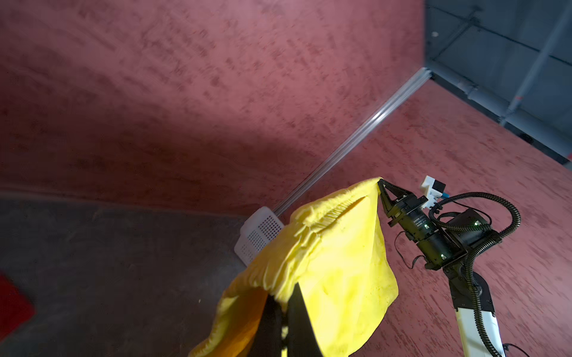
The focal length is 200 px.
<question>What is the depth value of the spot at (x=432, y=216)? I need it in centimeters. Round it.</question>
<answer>I'd say 47 cm.</answer>
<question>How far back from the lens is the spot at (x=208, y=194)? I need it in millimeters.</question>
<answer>The depth is 744 mm.</answer>
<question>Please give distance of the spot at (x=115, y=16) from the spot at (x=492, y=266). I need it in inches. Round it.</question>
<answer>I get 42 in.</answer>
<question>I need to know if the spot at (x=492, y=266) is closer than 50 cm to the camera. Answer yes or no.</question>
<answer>no</answer>
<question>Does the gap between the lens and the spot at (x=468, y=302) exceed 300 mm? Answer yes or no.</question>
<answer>yes</answer>
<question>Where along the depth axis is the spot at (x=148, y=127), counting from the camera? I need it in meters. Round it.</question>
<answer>Its depth is about 0.47 m.</answer>
